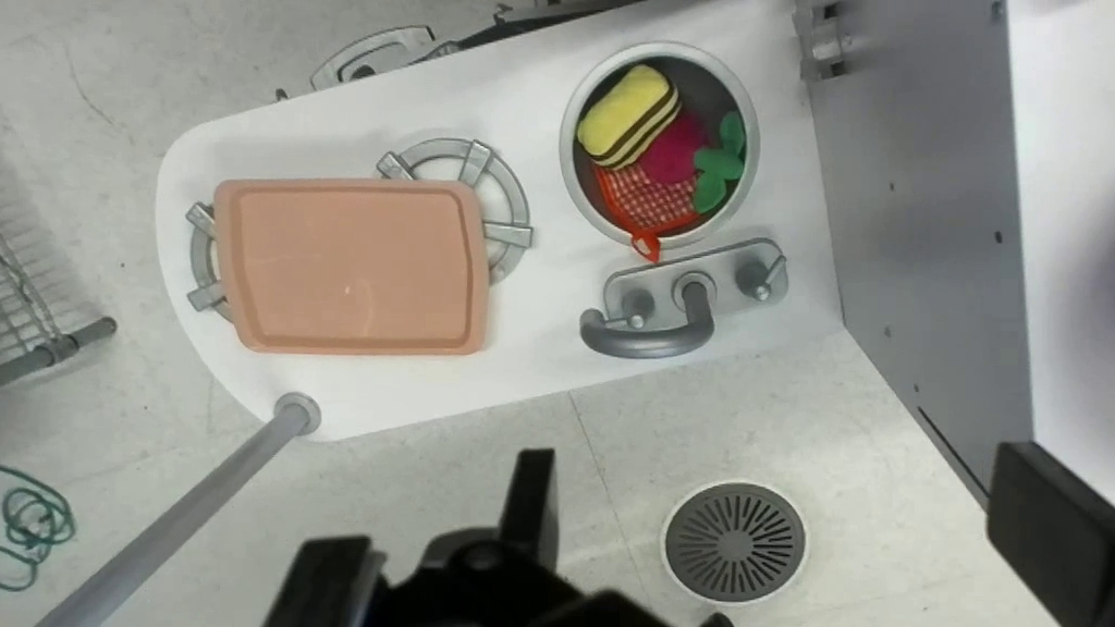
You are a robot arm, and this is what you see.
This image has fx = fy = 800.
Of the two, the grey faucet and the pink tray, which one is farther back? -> pink tray
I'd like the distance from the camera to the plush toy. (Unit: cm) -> 64.2
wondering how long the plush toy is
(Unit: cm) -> 8.5
